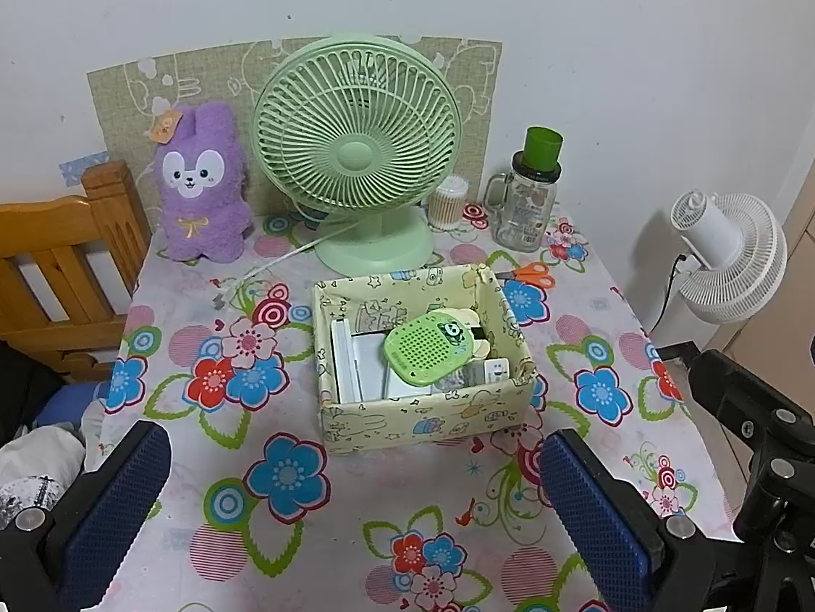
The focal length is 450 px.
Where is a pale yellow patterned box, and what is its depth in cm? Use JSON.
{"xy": [420, 424], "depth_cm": 39.2}
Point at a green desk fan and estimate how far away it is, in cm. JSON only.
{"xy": [356, 155], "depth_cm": 42.1}
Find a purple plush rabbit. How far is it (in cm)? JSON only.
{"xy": [200, 183], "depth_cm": 55.7}
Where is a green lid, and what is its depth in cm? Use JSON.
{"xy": [543, 147], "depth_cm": 52.7}
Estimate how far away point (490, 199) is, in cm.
64.1
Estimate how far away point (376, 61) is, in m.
0.36
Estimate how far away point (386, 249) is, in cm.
61.7
